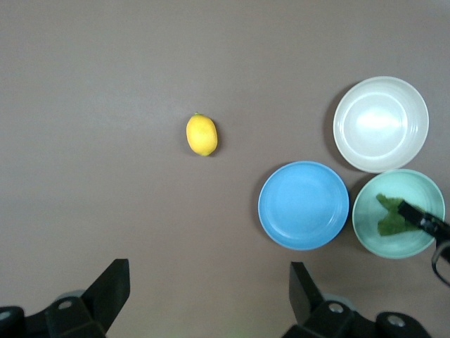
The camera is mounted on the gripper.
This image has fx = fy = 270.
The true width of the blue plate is 0.198 m.
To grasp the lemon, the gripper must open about 0.063 m.
